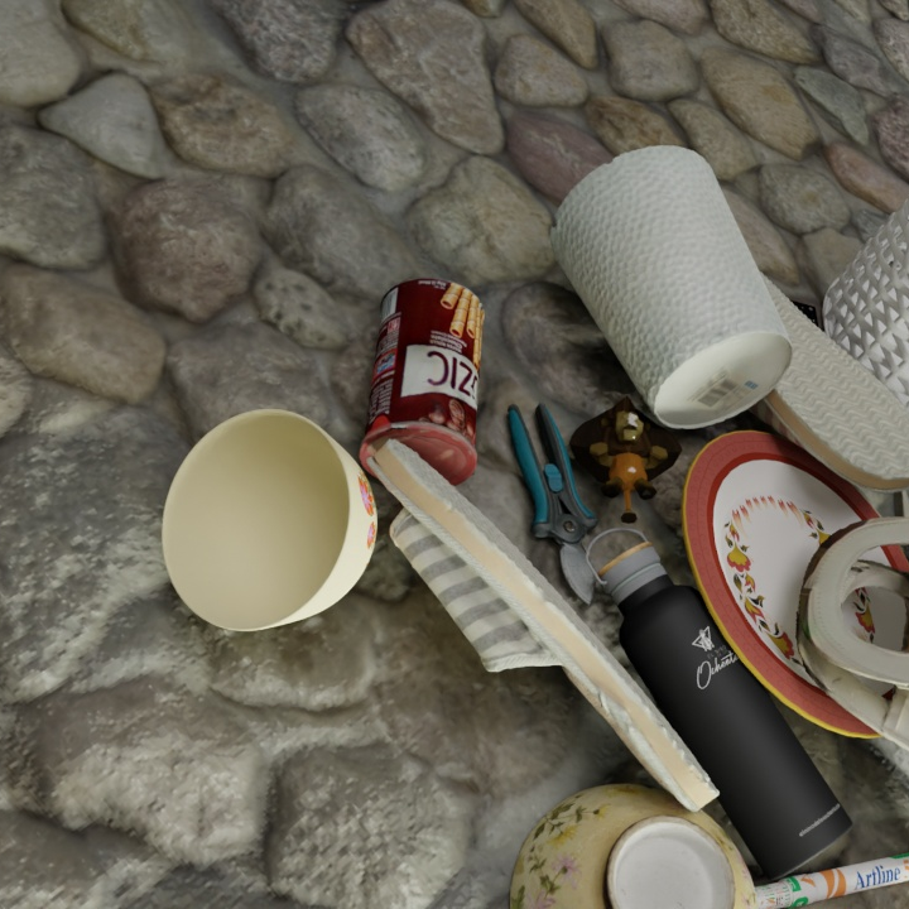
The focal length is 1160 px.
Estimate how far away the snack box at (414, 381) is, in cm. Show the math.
Endpoints: (460, 284), (433, 467)
True size ≈ 11.8 cm
Apparent size = sqrt((460 - 433)^2 + (467 - 284)^2) = 185 px
Distance = focal length * true size / apparent size = 1160 * 11.8 / 185 = 74.0 cm
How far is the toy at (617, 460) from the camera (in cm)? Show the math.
Endpoints: (589, 419), (651, 499)
True size ≈ 6.8 cm
Apparent size = sqrt((651 - 589)^2 + (499 - 419)^2) = 101 px
Distance = focal length * true size / apparent size = 1160 * 6.8 / 101 = 78.1 cm
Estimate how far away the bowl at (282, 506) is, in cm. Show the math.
Endpoints: (268, 408), (268, 629)
True size ≈ 12.2 cm
Apparent size = 629 - 408 = 221 px
Distance = focal length * true size / apparent size = 1160 * 12.2 / 221 = 64.0 cm
